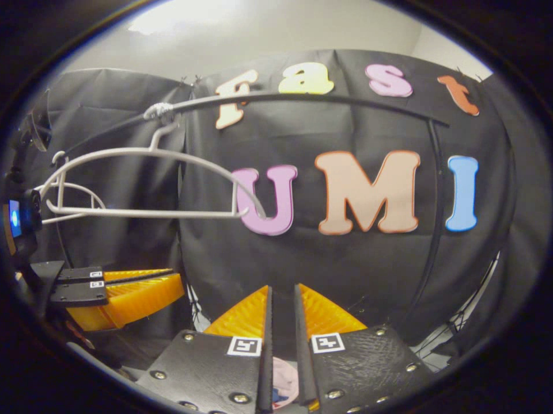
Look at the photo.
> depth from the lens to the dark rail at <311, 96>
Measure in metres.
0.21m
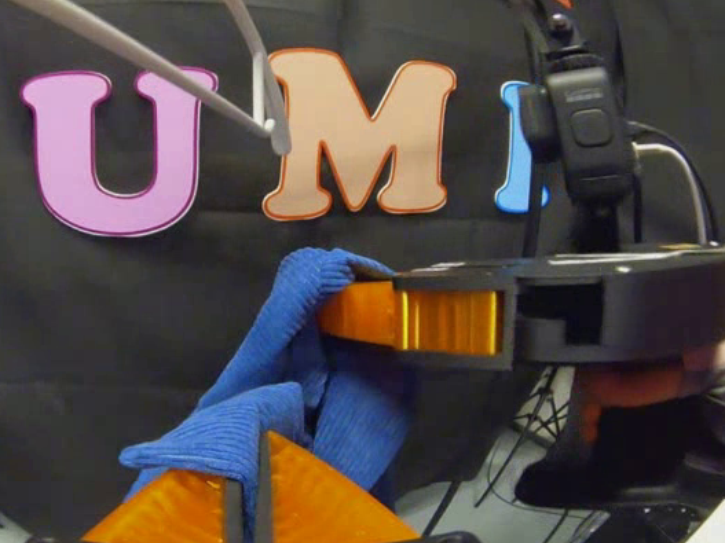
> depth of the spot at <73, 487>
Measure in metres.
0.63m
